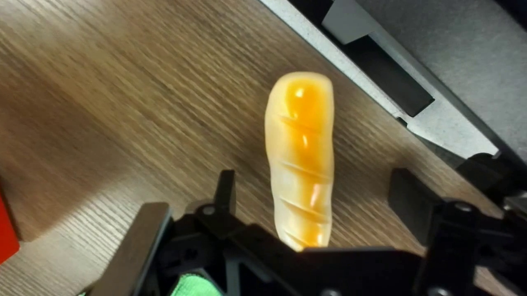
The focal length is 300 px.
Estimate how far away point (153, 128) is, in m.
0.17
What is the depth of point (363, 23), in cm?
14.6
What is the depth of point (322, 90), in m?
0.13
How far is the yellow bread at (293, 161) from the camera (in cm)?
14.1
